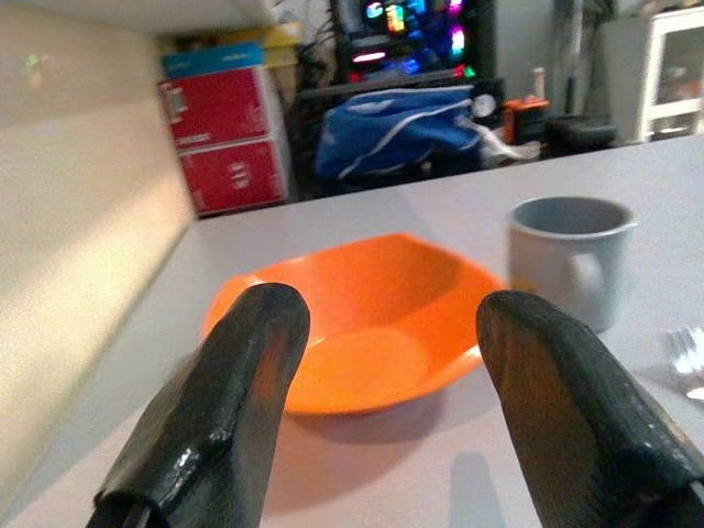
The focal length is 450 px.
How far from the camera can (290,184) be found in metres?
0.846

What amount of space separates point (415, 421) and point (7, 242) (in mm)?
300

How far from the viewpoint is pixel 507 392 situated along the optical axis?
3.68 inches

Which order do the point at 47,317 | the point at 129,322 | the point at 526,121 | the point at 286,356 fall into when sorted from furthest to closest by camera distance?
the point at 526,121, the point at 129,322, the point at 47,317, the point at 286,356

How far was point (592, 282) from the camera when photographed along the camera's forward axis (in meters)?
0.294

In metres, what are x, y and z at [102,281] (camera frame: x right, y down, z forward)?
(-0.241, 0.013, 0.424)

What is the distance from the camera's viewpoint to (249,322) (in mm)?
78

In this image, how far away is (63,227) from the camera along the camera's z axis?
376mm

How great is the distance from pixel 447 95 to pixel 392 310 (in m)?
0.569

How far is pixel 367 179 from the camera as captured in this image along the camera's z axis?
2.717 feet

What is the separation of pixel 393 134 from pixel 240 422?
0.754 metres

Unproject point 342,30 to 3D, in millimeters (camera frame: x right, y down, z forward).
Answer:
(-37, -623, 1173)

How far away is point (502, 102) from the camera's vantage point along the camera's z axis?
39.54 inches

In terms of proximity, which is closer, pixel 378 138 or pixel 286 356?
pixel 286 356

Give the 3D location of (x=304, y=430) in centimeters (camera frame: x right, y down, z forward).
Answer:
(-3.2, 9.8, 27.0)

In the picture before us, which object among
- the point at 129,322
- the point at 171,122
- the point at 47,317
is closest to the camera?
the point at 47,317

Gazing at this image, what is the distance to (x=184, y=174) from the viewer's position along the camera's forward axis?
0.737 meters

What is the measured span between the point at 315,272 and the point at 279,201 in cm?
43.5

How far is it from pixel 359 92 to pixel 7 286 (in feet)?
3.040

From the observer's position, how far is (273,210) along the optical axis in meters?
0.724

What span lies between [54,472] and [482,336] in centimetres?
29.6

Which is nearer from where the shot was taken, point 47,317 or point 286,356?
point 286,356

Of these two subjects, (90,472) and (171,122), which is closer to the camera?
(90,472)
